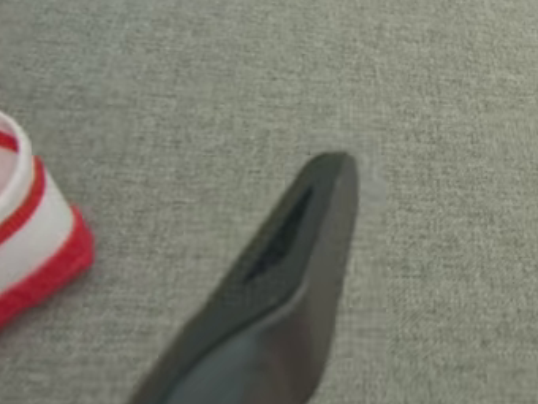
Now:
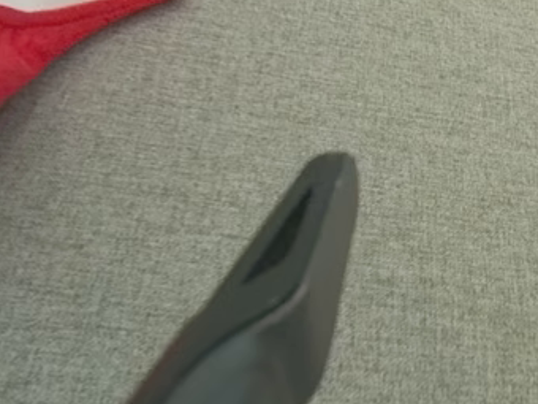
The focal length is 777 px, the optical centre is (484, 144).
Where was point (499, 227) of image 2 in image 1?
out of view
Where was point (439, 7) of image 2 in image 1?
[462, 212]
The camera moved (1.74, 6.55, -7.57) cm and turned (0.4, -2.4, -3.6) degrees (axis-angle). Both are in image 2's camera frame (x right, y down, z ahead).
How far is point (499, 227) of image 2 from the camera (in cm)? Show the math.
Same point in image 1: out of view, so can't triangulate
Depth ≈ 21.0 cm
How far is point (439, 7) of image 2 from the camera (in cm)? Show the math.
Same point in image 1: (462, 212)
Lens distortion: small
With the camera's turn undone = (462, 212) rotated by (-0.4, 2.4, 3.6) degrees = (490, 217)
Parallax in y = 217 − 7 = 210 px
Pixels from centre = 217 − 144 = 73 px
Depth = (focal length × move down − pixels from centre × move ahead) / parallax = (777 × 6.55 − 73 × (-7.57)) / 210 = (5089.35 − (-552.61)) / 210 = 5641.96 / 210 = 26.9 cm
